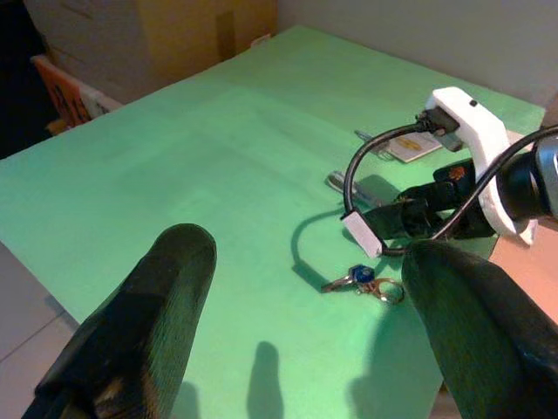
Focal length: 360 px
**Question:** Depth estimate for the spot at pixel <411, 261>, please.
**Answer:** That's 9.9cm.

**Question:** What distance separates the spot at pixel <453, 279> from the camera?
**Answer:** Roughly 7.8cm.

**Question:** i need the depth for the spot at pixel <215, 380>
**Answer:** The camera is 23.0cm from the spot at pixel <215, 380>.

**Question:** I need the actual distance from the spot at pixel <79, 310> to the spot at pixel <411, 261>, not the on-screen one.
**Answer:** Best guess: 25.6cm.

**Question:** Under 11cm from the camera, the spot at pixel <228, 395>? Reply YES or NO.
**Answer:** NO.

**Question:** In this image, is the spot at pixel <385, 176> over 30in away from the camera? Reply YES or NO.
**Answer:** NO.

